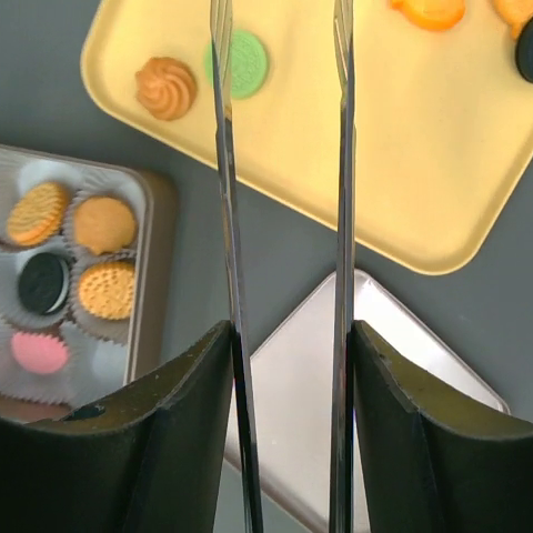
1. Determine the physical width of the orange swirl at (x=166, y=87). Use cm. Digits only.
4.2
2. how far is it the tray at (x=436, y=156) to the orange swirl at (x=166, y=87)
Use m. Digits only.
0.194
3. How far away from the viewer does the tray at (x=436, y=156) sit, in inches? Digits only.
12.2
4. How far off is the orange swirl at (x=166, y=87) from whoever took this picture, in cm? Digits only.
29.5
